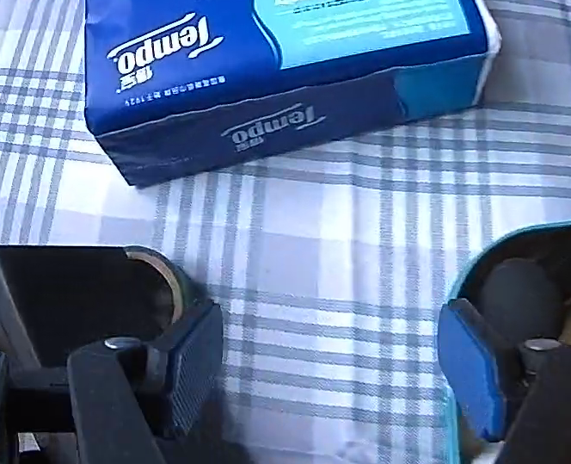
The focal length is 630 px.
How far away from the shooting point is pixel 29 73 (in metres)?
0.308

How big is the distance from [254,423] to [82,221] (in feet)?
0.379

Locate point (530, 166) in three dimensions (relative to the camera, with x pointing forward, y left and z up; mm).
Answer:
(267, -107, 27)

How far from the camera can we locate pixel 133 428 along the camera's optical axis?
0.075 m

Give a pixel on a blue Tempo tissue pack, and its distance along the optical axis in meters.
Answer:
(282, 26), 0.230 meters

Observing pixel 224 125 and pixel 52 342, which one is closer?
pixel 52 342

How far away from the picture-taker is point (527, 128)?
0.896ft

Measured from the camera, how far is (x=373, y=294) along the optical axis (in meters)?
0.253

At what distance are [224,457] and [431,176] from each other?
5.63 inches

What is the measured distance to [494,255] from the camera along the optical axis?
0.221 meters

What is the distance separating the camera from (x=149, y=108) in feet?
0.754

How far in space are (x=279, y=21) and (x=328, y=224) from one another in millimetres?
85

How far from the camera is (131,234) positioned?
273 millimetres

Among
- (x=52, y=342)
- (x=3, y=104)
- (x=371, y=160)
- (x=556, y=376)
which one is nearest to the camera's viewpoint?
(x=556, y=376)

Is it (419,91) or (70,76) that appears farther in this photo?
(70,76)

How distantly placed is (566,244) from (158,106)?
0.159 meters

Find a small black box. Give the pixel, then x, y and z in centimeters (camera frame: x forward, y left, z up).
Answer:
[67, 310], at (20.1, 7.1, -2.6)

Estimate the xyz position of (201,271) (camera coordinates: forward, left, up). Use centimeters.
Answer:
(26.4, 3.5, -1.7)

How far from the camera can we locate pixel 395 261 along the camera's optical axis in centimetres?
25.7
